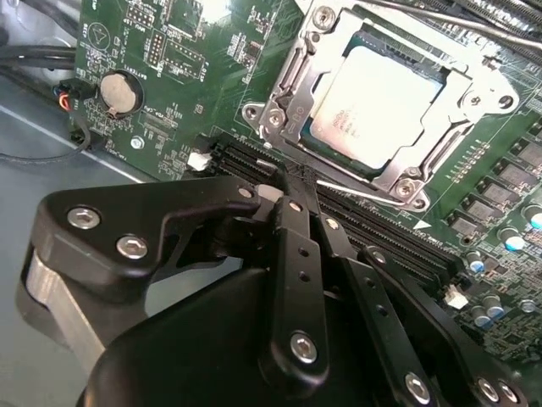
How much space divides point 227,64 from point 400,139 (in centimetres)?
8.6

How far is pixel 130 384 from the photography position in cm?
5.0

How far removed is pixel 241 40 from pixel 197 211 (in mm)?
95

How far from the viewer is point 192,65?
0.160 meters

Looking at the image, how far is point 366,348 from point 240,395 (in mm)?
32

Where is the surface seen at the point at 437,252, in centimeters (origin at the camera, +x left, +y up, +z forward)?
(-8.6, -2.6, 17.0)

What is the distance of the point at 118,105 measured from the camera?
0.568ft

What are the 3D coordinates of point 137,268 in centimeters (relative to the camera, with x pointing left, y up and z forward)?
(2.6, -1.3, 6.6)

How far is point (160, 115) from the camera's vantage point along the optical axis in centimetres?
17.7

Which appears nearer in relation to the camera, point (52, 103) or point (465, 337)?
point (465, 337)

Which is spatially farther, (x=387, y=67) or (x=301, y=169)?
(x=301, y=169)

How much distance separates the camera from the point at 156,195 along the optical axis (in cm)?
8.8

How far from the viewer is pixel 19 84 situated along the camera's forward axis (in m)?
0.204

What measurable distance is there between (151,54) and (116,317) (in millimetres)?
139

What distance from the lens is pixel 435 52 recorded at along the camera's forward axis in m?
0.131

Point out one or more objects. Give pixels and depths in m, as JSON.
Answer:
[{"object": "thin silver locking lever", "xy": [359, 189], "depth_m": 0.168}, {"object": "silver cpu cover", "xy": [292, 84], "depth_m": 0.148}]

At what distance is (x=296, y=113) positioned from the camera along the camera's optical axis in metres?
0.152

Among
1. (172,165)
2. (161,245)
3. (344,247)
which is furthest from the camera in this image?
(172,165)
